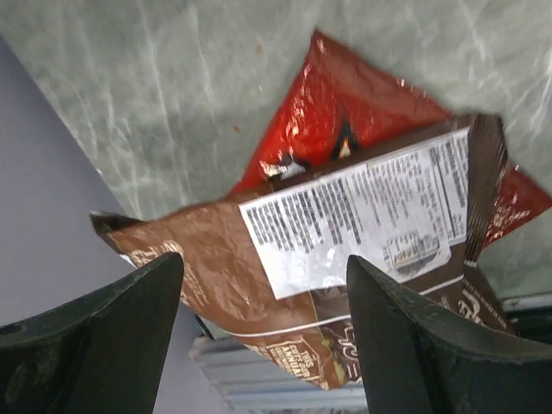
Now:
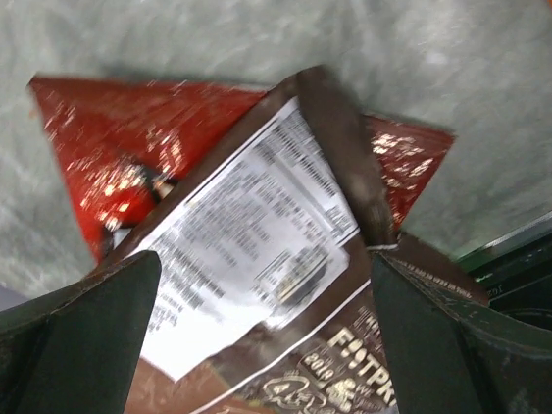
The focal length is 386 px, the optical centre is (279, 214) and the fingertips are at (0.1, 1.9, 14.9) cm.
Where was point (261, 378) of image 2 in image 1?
[346, 321]
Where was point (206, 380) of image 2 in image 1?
[301, 307]
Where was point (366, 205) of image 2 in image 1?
[474, 225]
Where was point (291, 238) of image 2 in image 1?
[422, 224]
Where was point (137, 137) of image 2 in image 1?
[354, 103]
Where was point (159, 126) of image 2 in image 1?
[371, 102]
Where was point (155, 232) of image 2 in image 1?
[335, 176]
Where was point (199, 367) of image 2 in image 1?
[302, 294]
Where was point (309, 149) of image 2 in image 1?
[461, 167]
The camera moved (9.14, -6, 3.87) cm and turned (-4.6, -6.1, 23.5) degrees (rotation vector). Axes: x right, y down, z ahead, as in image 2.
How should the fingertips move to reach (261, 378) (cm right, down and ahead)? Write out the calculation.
Same point in image 1: (346, 321)
Lens distortion: small
Without the rotation = (346, 321) rotated by (4.6, 6.1, -23.5) degrees = (419, 248)
Disparity in x = 419 - 261 = 158 px
Pixels from centre = 419 - 279 = 140 px
Depth = (focal length · move right - pixels from centre · move ahead) / disparity = (386 · 9.14 - 140 · 3.87) / 158 = (3528.04 - 541.8) / 158 = 2986.24 / 158 = 18.9 cm
Right of the camera = (x - centre x) · depth / focal length = (261 - 279) · 18.9 / 386 = -0.9 cm
Down from the camera = (y - centre y) · depth / focal length = (378 - 214) · 18.9 / 386 = 8.0 cm
Offset = (right, down, depth) - fingertips = (-0.9, 8.0, 18.9) - (0.1, 1.9, 14.9) = (-1.0, 6.1, 4.0) cm
Would the fingertips close on that exact spot? no
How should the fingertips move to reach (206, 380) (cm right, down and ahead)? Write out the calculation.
Same point in image 1: (301, 307)
Lens distortion: small
Without the rotation = (301, 307) rotated by (4.6, 6.1, -23.5) degrees = (370, 252)
Disparity in x = 370 - 206 = 164 px
Pixels from centre = 370 - 279 = 91 px
Depth = (focal length · move right - pixels from centre · move ahead) / disparity = (386 · 9.14 - 91 · 3.87) / 164 = (3528.04 - 352.17) / 164 = 3175.87 / 164 = 19.4 cm
Right of the camera = (x - centre x) · depth / focal length = (206 - 279) · 19.4 / 386 = -3.7 cm
Down from the camera = (y - centre y) · depth / focal length = (380 - 214) · 19.4 / 386 = 8.3 cm
Offset = (right, down, depth) - fingertips = (-3.7, 8.3, 19.4) - (0.1, 1.9, 14.9) = (-3.8, 6.4, 4.5) cm
Would the fingertips close on that exact spot? no
